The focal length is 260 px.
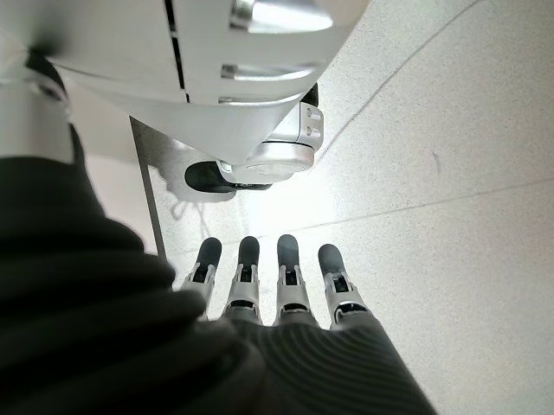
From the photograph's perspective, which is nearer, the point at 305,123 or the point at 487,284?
the point at 305,123

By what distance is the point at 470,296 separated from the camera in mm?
541

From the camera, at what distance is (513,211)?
539 millimetres

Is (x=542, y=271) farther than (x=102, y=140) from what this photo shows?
Yes

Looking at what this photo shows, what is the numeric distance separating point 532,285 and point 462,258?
0.592 ft

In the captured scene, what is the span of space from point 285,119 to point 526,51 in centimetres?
68.5

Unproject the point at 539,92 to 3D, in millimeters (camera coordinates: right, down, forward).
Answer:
(607, -248, 531)

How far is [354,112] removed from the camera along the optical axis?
0.520 meters

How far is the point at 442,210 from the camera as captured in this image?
0.534 m

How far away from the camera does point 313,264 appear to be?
1.733 ft

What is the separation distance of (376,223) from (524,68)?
0.457m

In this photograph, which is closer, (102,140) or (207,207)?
(102,140)

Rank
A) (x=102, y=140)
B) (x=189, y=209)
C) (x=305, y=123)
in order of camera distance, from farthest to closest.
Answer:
(x=189, y=209)
(x=102, y=140)
(x=305, y=123)

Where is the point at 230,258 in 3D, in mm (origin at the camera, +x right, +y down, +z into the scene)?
(-50, 103, 522)

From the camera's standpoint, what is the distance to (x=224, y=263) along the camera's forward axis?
52.1 centimetres

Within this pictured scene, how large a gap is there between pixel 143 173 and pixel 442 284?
65.1cm

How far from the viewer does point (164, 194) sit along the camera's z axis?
1.664 ft

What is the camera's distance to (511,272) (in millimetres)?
543

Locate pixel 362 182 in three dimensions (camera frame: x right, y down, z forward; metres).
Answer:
(0.218, -0.052, 0.526)

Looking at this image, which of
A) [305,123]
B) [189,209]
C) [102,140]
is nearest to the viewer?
[305,123]

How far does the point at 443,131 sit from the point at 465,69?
0.135 metres

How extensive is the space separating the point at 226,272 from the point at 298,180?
0.781 feet

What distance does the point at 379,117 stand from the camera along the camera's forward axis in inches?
20.53
